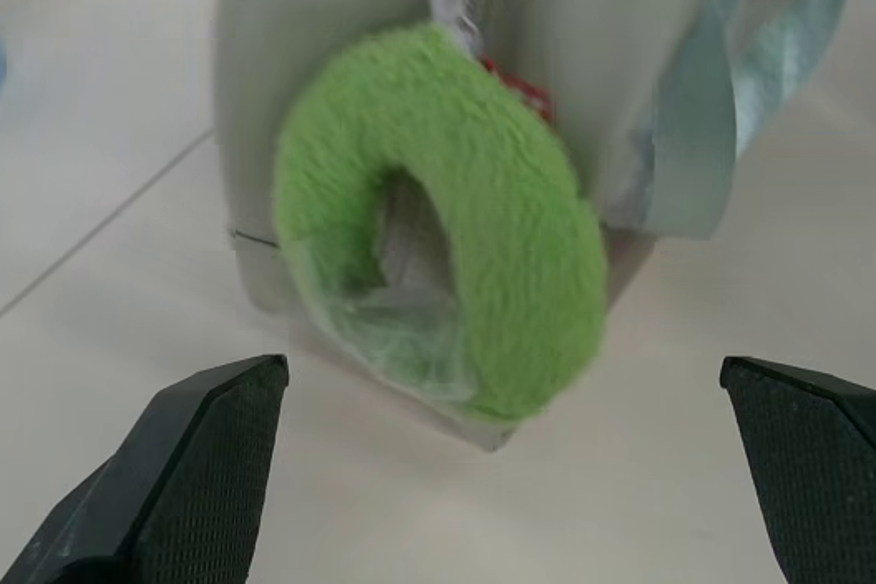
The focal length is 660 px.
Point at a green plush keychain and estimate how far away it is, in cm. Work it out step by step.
Pixel: (405, 102)
Edges: (333, 60), (545, 405)
Size in pixels = √((545 − 333)² + (405 − 60)²) = 405 px
Physical size ≈ 6.5 cm
Distance = focal length × physical size ÷ size in pixels = 660 × 6.5 ÷ 405 = 10.6 cm
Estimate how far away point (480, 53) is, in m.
0.11
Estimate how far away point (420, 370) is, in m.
0.11
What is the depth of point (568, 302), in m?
0.10
